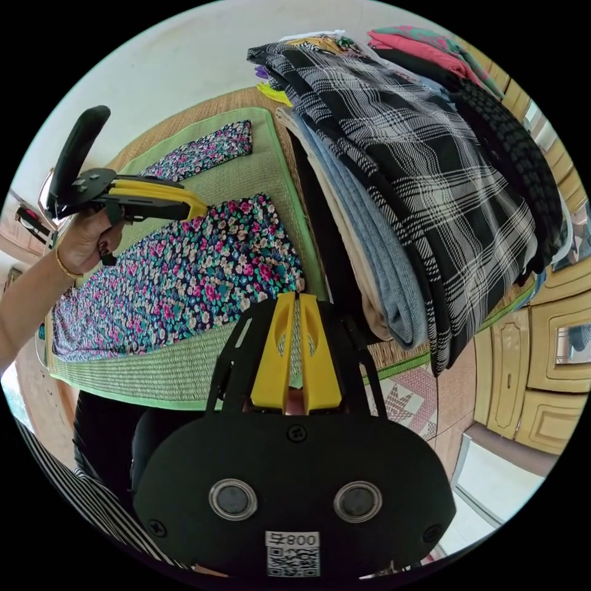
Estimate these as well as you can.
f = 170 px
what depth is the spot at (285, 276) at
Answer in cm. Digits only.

18.3

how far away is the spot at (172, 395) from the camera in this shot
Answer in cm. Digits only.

17.2

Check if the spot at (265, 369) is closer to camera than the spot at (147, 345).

Yes.

